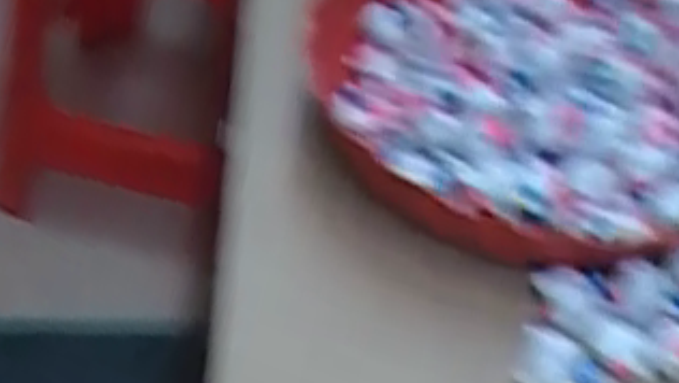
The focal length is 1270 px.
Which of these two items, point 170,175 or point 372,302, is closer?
point 372,302

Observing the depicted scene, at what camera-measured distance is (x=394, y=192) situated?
559 millimetres

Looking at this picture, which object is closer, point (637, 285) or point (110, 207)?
point (637, 285)

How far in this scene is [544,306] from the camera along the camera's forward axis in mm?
548

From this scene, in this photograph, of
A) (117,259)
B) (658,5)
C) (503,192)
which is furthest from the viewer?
(117,259)

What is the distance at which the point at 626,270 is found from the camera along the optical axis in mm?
543

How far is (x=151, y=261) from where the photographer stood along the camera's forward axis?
1.341 m

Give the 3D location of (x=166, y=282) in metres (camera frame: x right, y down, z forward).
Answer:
(-0.182, 0.096, 1.333)

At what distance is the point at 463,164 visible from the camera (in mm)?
550

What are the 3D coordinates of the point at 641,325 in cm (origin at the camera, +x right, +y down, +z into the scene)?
(13.1, 5.8, 54.8)

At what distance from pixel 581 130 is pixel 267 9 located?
198 millimetres

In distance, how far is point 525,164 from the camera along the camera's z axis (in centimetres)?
54.2

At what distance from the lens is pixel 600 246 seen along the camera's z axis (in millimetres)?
538

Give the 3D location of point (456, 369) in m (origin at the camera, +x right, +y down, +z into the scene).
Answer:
(0.051, 0.077, 0.549)

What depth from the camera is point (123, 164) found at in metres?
1.323

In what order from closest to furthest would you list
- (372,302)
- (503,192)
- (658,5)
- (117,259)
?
1. (503,192)
2. (372,302)
3. (658,5)
4. (117,259)

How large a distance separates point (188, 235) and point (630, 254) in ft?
2.633

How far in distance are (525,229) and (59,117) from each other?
3.093 ft

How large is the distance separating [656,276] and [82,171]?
3.149 ft

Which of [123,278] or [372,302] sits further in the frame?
[123,278]

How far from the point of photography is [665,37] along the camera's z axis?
0.661 meters

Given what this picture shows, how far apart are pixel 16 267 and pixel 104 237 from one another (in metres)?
0.180

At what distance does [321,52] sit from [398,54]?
49 mm
